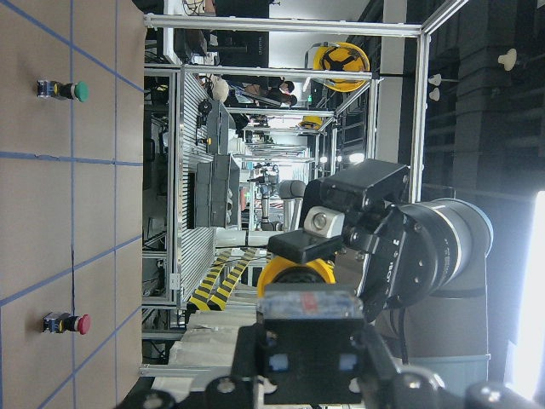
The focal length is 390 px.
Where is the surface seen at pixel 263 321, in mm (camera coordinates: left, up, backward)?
(4, -38, -130)

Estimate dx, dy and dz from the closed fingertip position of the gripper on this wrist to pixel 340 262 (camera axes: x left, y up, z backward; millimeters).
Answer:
(-29, 22, -89)

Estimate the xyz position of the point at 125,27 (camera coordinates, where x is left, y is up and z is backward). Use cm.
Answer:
(42.1, 50.4, -111.4)

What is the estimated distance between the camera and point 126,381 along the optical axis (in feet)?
4.030

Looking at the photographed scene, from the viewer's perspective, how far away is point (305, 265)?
19.3cm

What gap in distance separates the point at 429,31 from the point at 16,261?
51.04 inches

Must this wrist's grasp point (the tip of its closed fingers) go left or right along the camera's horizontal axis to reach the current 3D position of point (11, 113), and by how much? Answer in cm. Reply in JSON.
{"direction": "left", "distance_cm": 44.4}

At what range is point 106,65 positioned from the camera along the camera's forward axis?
1.001 meters

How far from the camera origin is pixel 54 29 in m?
0.756

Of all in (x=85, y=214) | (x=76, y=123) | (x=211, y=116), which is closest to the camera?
(x=76, y=123)

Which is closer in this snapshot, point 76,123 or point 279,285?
point 279,285

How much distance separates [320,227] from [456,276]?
8.64 inches

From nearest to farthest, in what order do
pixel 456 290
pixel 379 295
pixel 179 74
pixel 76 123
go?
pixel 379 295 → pixel 456 290 → pixel 76 123 → pixel 179 74

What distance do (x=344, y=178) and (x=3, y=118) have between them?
0.631 meters

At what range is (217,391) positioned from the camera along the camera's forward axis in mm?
106

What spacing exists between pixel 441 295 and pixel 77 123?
2.655ft

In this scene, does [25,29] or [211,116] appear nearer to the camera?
[25,29]

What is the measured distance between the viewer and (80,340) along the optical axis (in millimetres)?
911

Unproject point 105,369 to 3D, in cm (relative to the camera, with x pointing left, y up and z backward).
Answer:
(45.8, -44.1, -106.5)

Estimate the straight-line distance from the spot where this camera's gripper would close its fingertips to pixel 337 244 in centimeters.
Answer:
6.3

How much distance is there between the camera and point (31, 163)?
27.75 inches

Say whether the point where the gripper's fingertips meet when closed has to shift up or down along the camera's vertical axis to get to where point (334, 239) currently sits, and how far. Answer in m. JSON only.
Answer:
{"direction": "up", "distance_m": 0.040}

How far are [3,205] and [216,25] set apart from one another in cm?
93.0

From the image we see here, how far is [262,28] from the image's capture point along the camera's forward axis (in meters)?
1.332

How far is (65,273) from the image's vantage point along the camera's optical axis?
2.739 feet

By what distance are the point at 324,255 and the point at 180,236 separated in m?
1.808
